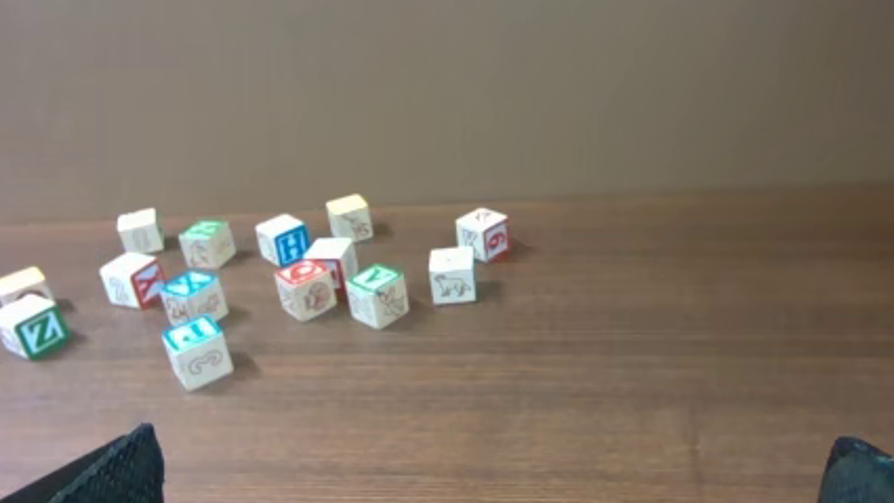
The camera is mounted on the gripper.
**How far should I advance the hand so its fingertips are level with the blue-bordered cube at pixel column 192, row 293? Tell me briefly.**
That'd be 32.8 centimeters.

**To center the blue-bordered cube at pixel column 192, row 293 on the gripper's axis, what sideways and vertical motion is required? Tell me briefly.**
The gripper should go 20.7 centimeters left and 16.7 centimeters down.

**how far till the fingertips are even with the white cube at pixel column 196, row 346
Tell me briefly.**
About 26.8 centimeters along the axis.

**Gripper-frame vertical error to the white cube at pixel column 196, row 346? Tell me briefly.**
You'd move 16.9 centimeters down.

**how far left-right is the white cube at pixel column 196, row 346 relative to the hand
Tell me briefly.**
18.0 centimeters left.

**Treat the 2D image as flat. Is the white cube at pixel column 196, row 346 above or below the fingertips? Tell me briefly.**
In the 2D image, the white cube at pixel column 196, row 346 is above the fingertips.

